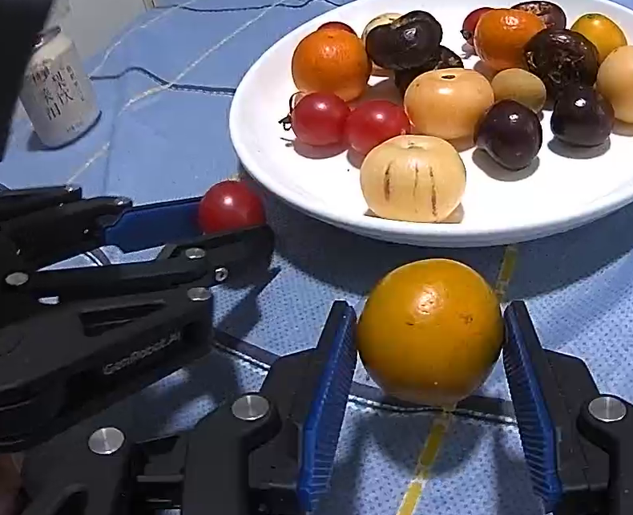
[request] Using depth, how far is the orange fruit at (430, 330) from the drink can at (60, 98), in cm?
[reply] 37.9 cm.
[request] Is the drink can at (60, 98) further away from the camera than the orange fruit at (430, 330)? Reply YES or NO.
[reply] YES.
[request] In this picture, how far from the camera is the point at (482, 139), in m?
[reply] 0.210 m.
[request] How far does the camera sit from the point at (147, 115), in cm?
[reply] 36.6 cm.
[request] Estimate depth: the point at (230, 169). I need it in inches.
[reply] 11.3 in.
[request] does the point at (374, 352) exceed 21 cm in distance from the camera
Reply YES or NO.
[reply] NO.
